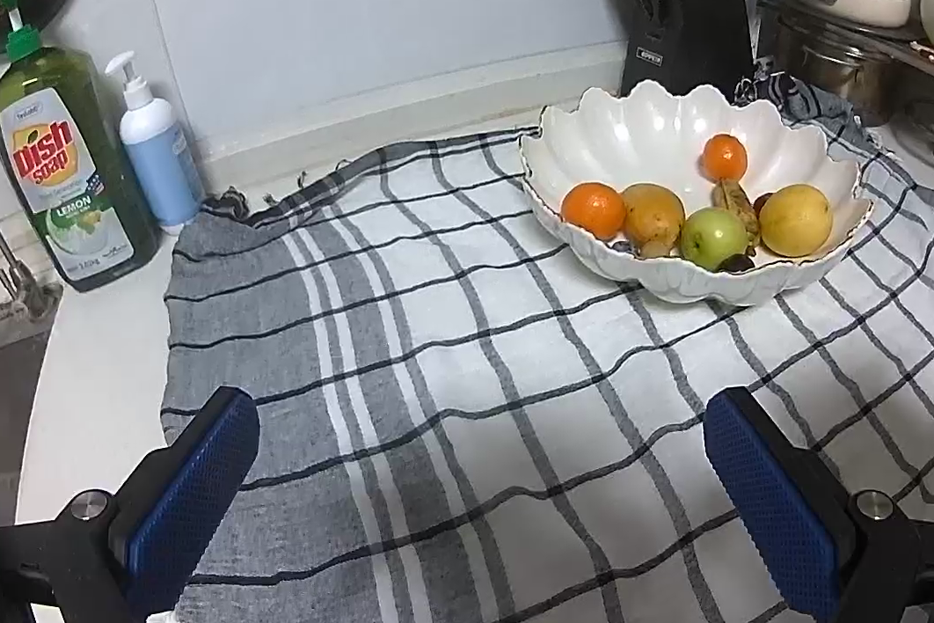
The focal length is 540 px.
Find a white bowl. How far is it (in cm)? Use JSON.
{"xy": [645, 137], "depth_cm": 50.3}
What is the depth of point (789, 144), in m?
0.443
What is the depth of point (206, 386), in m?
0.329
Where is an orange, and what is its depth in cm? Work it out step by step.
Location: (592, 205)
Edges: (568, 193), (624, 223)
Apparent size = sqrt((624 - 568)**2 + (223 - 193)**2) = 64 px
True size ~ 4.7 cm
Depth = focal length * true size / apparent size = 540 * 4.7 / 64 = 39.7 cm
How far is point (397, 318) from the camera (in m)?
0.379
